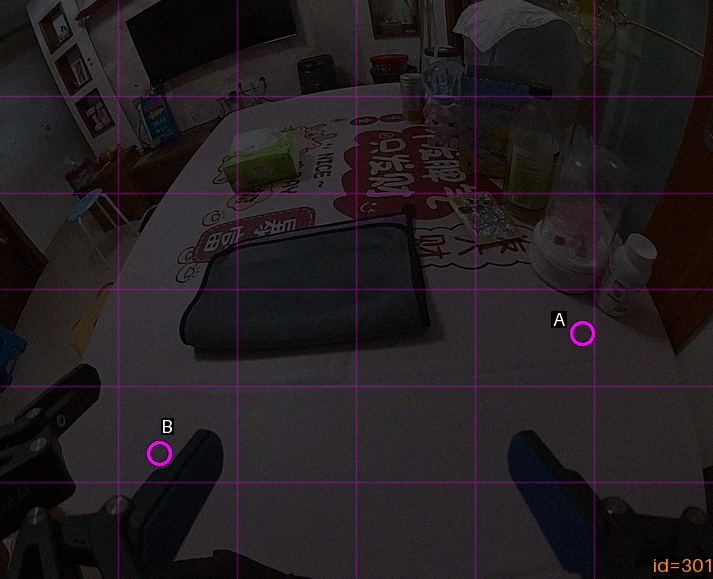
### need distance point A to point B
0.521 metres

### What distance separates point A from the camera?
0.331 metres

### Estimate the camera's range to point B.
0.319 metres

